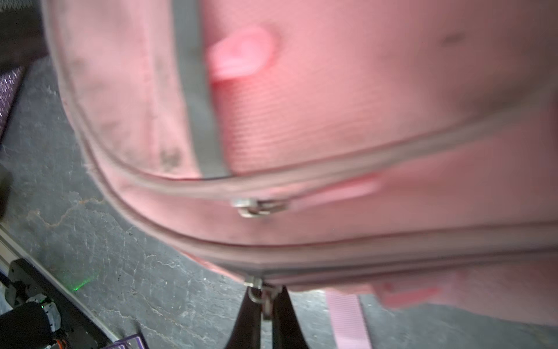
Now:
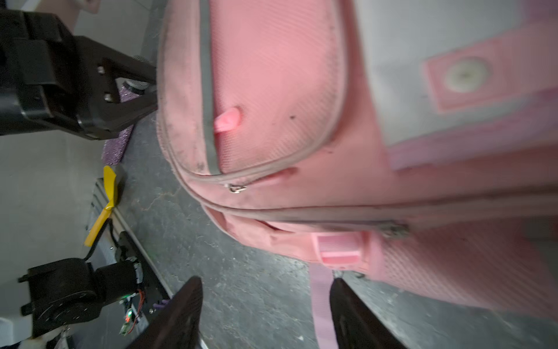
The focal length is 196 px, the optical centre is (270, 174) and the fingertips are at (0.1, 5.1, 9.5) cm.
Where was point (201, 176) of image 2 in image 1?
[171, 182]
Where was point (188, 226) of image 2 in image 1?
[129, 243]
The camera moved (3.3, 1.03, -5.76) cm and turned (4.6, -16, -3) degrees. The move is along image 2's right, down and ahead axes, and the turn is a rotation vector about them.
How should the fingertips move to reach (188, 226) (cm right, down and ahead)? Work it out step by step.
In image 1: (129, 243)
Lens distortion: small
Corrected for the turn = (129, 243) rotated by (-4.6, 16, 3) degrees = (194, 245)
Shift in y = 245 − 226 = 19 px
Pixels from centre = 245 − 174 = 71 px
Depth = (focal length × move down − pixels from centre × move ahead) / shift = (196 × 1.03 − 71 × (-5.76)) / 19 = (201.88 − (-408.96)) / 19 = 610.84 / 19 = 32.1 cm
Right of the camera ≈ -13.5 cm
Down from the camera ≈ 7.9 cm
Offset = (right, down, depth) − fingertips = (-13.5, 7.9, 32.1) − (0.1, 5.1, 9.5) = (-13.6, 2.8, 22.6) cm
Would the fingertips close on that exact spot? no
